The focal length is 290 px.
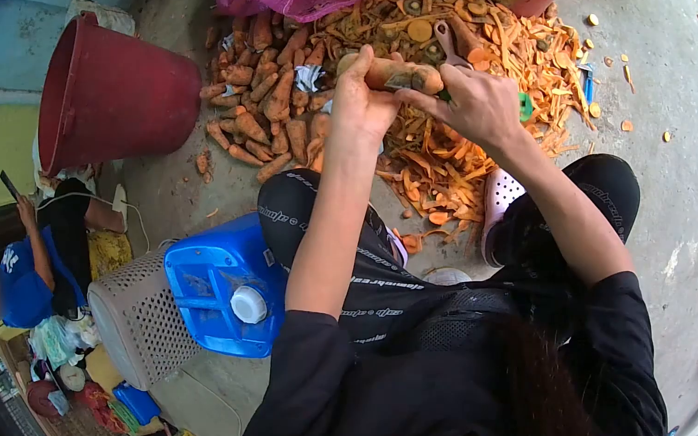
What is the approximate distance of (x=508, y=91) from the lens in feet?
0.75

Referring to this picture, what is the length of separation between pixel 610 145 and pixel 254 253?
92.9cm

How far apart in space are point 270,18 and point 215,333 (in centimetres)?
78.8

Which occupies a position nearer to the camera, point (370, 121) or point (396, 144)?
point (370, 121)

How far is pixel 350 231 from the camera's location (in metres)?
0.30

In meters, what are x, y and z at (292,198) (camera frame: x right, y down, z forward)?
(-0.068, -0.022, 0.337)

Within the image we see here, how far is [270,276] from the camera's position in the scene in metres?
0.52

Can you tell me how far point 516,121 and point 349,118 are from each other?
0.566 ft

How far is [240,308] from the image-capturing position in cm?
48.2

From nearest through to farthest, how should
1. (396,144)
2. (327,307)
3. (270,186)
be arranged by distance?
(327,307), (270,186), (396,144)

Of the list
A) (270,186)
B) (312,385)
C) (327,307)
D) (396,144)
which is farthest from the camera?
(396,144)

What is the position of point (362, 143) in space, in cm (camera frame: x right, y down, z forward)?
(1.2, -7.0, 26.4)

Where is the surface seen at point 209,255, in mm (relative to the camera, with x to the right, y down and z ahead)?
(-267, 72, 494)

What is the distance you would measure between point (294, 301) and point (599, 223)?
35.2 cm

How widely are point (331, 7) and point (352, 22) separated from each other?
72mm

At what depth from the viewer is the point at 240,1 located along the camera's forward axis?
1.907 feet

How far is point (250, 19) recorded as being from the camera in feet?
2.07

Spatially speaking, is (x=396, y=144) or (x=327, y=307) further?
(x=396, y=144)

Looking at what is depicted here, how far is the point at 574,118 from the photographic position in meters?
0.54

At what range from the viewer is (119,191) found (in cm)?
99.5

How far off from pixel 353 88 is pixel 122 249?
1.36 metres

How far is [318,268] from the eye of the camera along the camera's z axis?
0.988ft
